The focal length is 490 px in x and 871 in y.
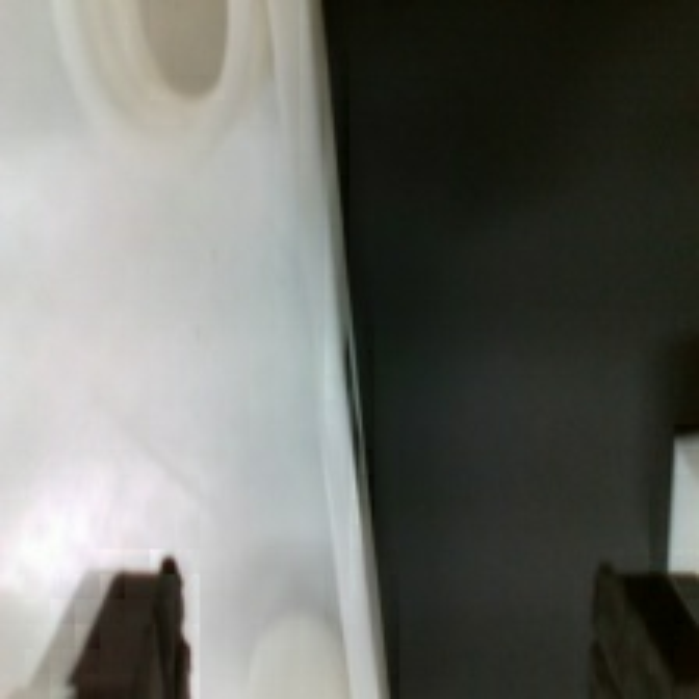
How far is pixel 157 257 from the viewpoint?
13.7 centimetres

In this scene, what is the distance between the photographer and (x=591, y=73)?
124mm

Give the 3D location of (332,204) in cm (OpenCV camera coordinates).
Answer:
(-0.6, -2.1, 13.3)

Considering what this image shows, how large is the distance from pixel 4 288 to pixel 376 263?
10.4 cm

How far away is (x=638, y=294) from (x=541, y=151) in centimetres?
3.7

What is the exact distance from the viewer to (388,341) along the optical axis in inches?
5.56

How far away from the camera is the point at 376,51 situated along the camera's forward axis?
12.4cm

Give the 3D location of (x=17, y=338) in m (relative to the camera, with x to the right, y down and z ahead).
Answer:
(-0.097, -0.001, 0.142)

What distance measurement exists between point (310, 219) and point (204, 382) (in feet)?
0.140

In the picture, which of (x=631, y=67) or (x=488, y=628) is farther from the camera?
(x=488, y=628)

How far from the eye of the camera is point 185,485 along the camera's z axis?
0.153 m

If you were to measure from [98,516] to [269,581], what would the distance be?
55mm

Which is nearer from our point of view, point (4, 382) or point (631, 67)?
point (631, 67)

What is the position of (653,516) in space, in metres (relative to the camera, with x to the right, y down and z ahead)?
(0.092, 0.030, 0.152)

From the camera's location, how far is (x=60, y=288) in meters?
0.139

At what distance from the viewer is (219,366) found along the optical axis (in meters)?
0.144

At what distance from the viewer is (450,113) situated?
12.7 cm

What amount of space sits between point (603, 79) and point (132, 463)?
146 mm

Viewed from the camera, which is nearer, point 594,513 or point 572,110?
point 572,110

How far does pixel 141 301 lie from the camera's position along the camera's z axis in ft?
0.459

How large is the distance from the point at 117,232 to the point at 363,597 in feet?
0.317
